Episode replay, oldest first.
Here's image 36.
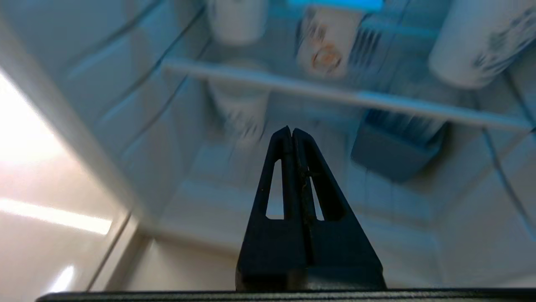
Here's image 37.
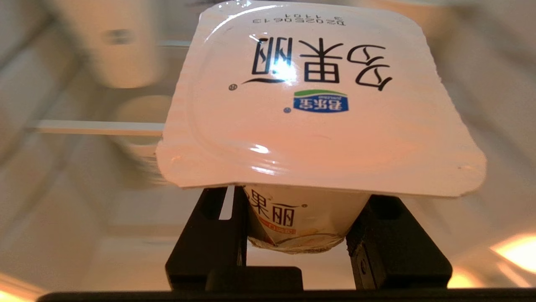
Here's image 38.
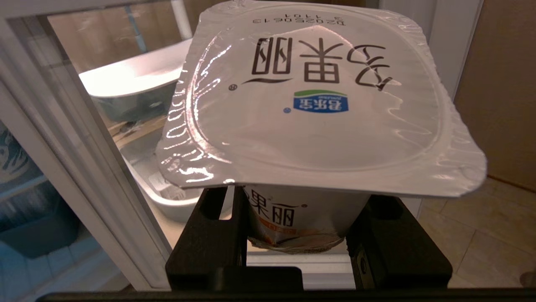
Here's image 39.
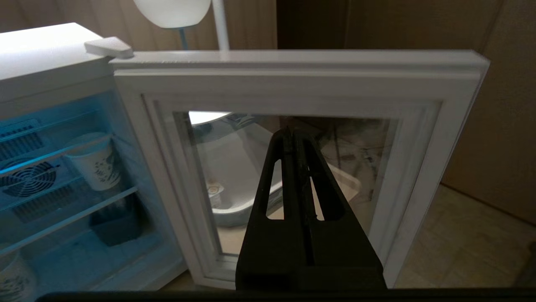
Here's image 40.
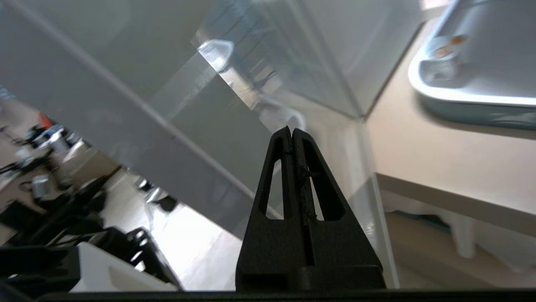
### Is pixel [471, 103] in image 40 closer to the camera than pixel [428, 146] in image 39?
No.

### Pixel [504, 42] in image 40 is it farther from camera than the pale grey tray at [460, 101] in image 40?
Yes.

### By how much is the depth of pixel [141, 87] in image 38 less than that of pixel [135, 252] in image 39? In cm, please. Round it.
10 cm.

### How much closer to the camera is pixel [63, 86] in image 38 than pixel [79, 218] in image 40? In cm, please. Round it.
46 cm.

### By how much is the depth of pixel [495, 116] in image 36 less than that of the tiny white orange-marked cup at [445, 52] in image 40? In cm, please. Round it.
29 cm.

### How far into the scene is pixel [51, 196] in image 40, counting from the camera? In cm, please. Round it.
Roughly 66 cm.

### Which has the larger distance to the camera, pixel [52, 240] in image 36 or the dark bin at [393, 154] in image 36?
Pixel [52, 240] in image 36.

